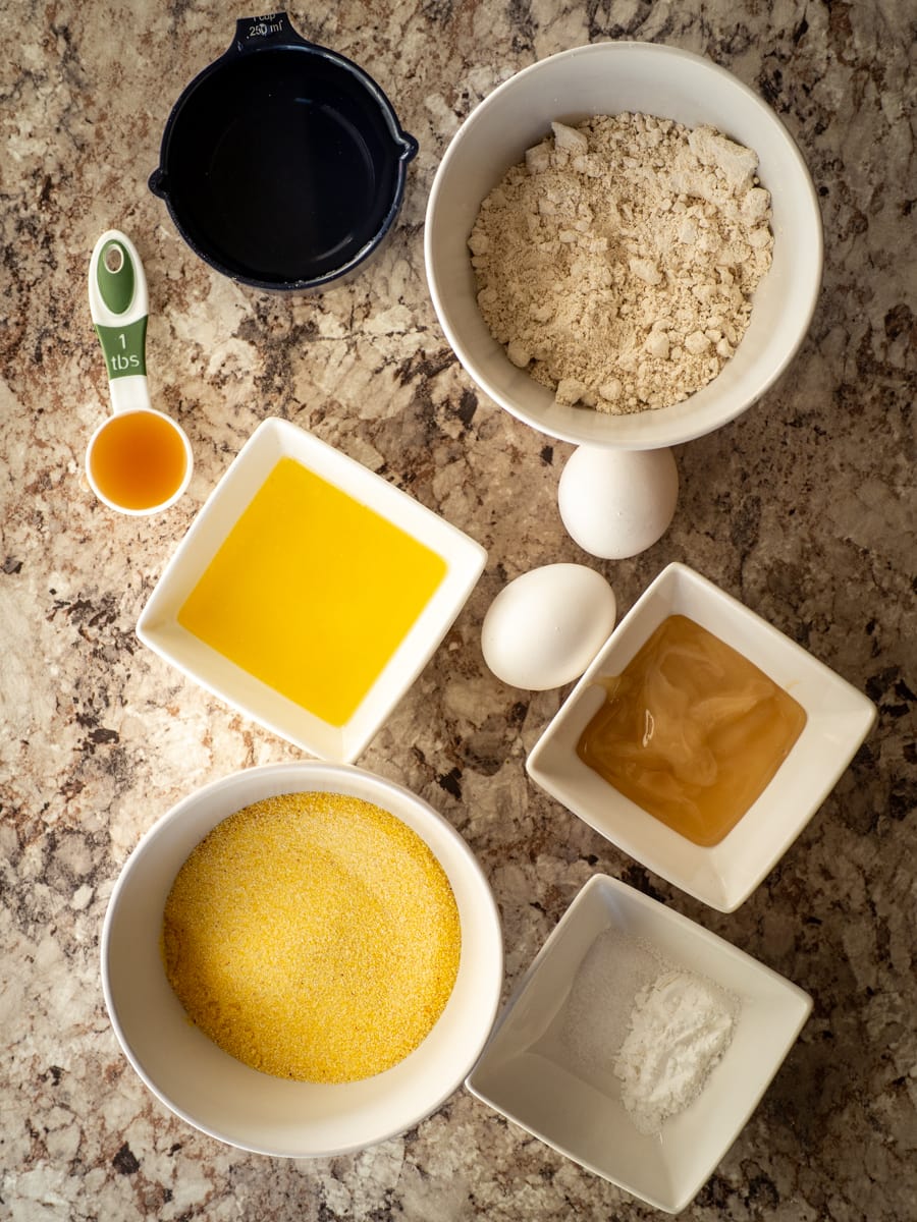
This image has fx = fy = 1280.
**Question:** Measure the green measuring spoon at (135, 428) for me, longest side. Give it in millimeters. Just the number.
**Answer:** 116

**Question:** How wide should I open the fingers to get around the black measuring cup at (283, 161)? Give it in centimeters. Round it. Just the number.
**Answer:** 11

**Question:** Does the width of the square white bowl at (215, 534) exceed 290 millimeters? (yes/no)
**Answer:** No

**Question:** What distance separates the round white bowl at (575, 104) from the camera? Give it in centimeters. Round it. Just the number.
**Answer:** 47

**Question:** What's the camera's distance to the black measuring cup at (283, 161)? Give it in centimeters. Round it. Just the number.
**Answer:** 52

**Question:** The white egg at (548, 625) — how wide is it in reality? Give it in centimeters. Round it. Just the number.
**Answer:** 4

